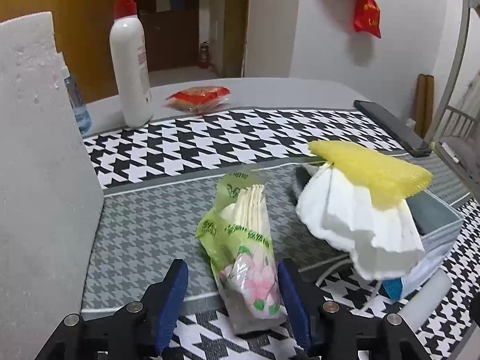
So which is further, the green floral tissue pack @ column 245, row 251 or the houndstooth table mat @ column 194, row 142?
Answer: houndstooth table mat
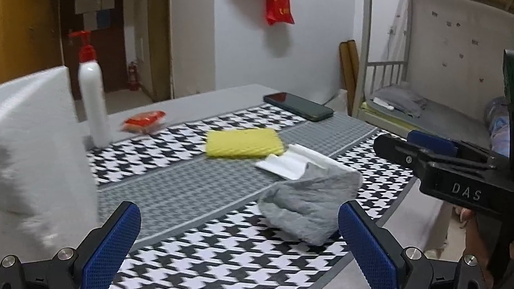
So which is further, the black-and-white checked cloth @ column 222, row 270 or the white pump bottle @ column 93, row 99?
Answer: white pump bottle
